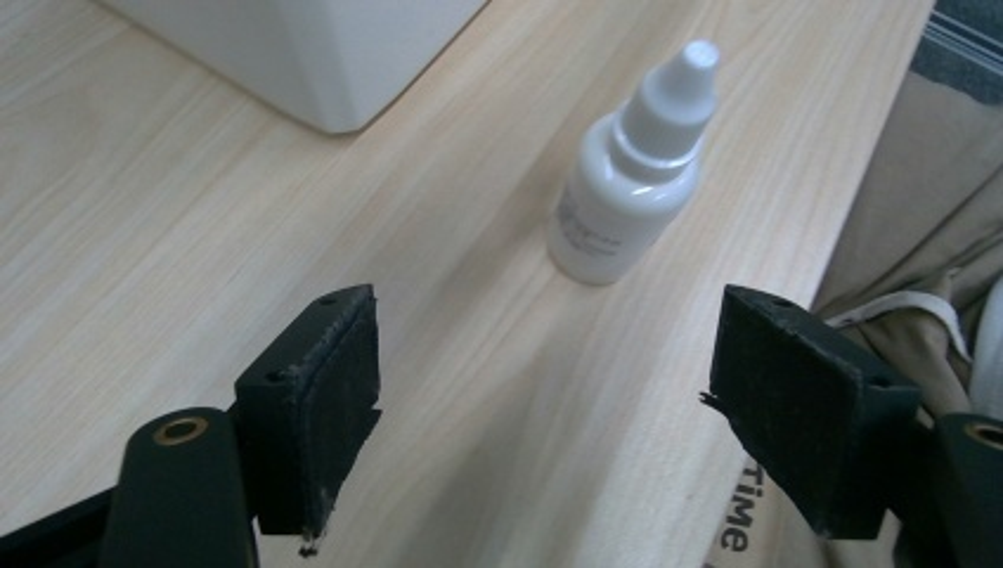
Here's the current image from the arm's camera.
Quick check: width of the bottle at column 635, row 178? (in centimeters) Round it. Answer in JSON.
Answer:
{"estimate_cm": 3}
